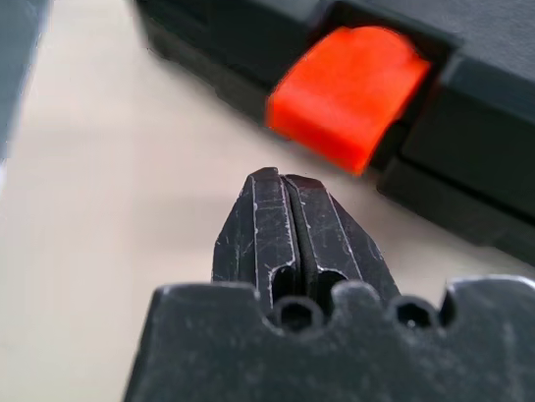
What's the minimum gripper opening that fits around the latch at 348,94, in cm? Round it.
I'd put it at 3 centimetres.
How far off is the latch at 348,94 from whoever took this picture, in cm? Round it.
I'd say 9 centimetres.
